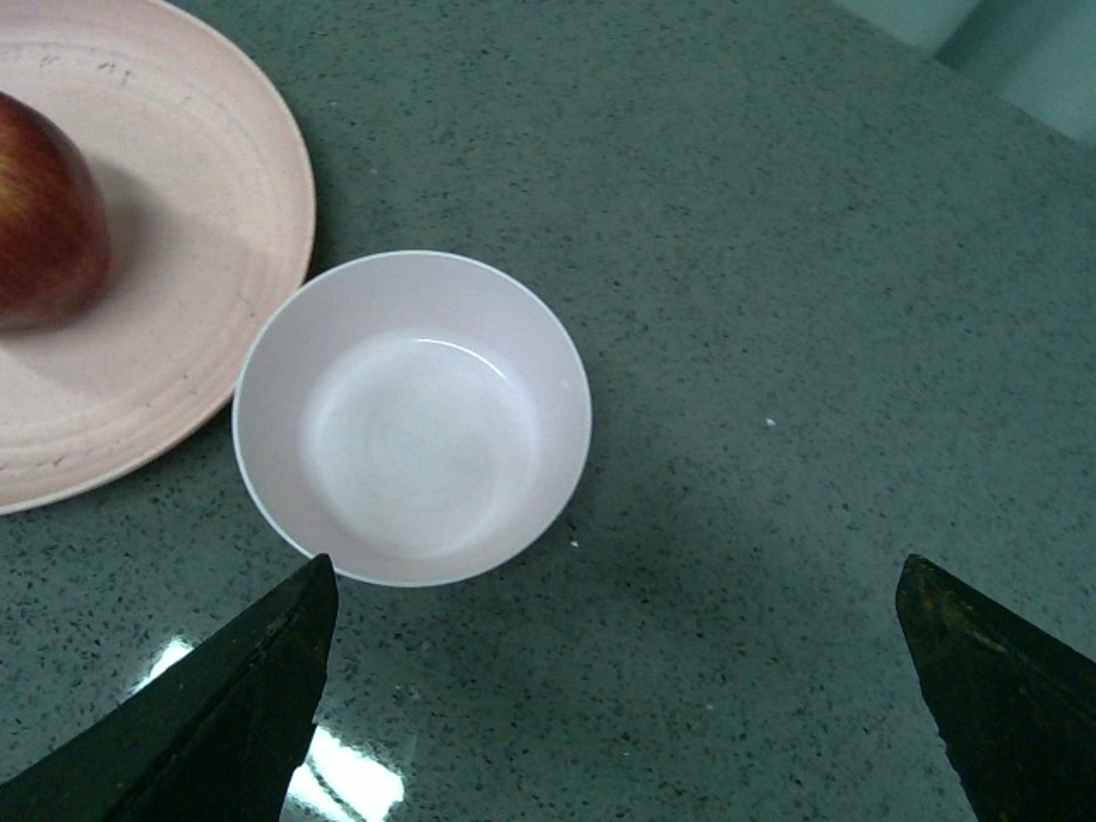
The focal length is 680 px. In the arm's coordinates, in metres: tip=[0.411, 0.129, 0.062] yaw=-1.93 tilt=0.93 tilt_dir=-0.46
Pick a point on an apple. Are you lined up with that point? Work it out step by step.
Apple: pixel (55, 235)
Spot straight below the gripper: (506, 652)
Offset right in the image ≈ -0.157 m
Offset up in the image ≈ 0.122 m
Image right, in the arm's axes = (cos(yaw), sin(yaw)) = (cos(-1.93), sin(-1.93)) = (-0.352, -0.936)
Image up, in the arm's axes = (-sin(yaw), cos(yaw)) = (0.936, -0.352)
Move = offset right · image right + offset up · image up = -0.157 · (-0.352, -0.936) + 0.122 · (0.936, -0.352) = (0.169, 0.104) m
Goal = tip + move = (0.411, 0.129) + (0.169, 0.104) = (0.580, 0.233) m
Length of the move = √(0.169² + 0.104²) = 0.198 m
Lined up (within 0.02 m)? 0.198 ≥ 0.02, so no
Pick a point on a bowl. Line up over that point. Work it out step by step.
Bowl: pixel (413, 403)
Spot straight below the gripper: (506, 652)
Offset right in the image ≈ -0.041 m
Offset up in the image ≈ 0.092 m
Image right, in the arm's axes = (cos(yaw), sin(yaw)) = (cos(-1.93), sin(-1.93)) = (-0.352, -0.936)
Image up, in the arm's axes = (-sin(yaw), cos(yaw)) = (0.936, -0.352)
Move = offset right · image right + offset up · image up = -0.041 · (-0.352, -0.936) + 0.092 · (0.936, -0.352) = (0.101, 0.006) m
Goal = tip + move = (0.411, 0.129) + (0.101, 0.006) = (0.512, 0.135) m
Length of the move = √(0.101² + 0.006²) = 0.101 m
Already lined up (within 0.02 m)? 0.101 ≥ 0.02, so no
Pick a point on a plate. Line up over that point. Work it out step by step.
Plate: pixel (192, 144)
Spot straight below the gripper: (506, 652)
Offset right in the image ≈ -0.142 m
Offset up in the image ≈ 0.199 m
Image right, in the arm's axes = (cos(yaw), sin(yaw)) = (cos(-1.93), sin(-1.93)) = (-0.352, -0.936)
Image up, in the arm's axes = (-sin(yaw), cos(yaw)) = (0.936, -0.352)
Move = offset right · image right + offset up · image up = -0.142 · (-0.352, -0.936) + 0.199 · (0.936, -0.352) = (0.236, 0.063) m
Goal = tip + move = (0.411, 0.129) + (0.236, 0.063) = (0.647, 0.192) m
Length of the move = √(0.236² + 0.063²) = 0.244 m
Already lined up (within 0.02 m)? 0.244 ≥ 0.02, so no
